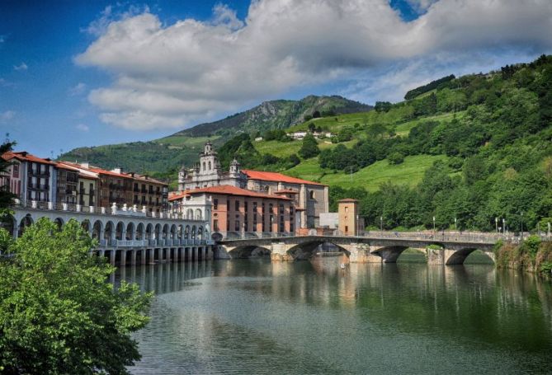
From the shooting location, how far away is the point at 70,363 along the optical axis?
2142 centimetres

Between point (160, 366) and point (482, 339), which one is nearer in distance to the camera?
point (160, 366)

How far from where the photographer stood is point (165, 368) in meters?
33.1

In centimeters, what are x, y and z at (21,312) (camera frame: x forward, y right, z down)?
(2091, -887, 436)

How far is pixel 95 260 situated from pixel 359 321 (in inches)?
1036

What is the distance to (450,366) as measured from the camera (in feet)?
111

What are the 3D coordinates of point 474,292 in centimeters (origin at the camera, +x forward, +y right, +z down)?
(6444, 2132, 1132)

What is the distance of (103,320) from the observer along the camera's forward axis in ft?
79.6

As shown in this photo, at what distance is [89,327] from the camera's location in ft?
73.0

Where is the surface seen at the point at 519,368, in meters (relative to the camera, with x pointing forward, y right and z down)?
(33.31, 13.49, 10.06)

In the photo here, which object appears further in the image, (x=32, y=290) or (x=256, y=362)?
(x=256, y=362)

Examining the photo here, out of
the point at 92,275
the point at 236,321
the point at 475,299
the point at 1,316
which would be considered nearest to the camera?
the point at 1,316

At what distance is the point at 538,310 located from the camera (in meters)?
51.6

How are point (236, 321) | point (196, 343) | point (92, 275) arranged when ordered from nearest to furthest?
1. point (92, 275)
2. point (196, 343)
3. point (236, 321)

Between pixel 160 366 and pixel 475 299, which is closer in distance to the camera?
pixel 160 366

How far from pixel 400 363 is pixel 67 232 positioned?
20.0 m

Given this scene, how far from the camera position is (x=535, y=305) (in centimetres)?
5409

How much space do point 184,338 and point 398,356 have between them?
14461 mm

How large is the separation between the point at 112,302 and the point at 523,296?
1859 inches

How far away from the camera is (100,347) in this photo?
23562mm

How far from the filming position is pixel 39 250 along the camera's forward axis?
23984mm

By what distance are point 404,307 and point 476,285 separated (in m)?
19.5

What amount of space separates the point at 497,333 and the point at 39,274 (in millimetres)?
32348
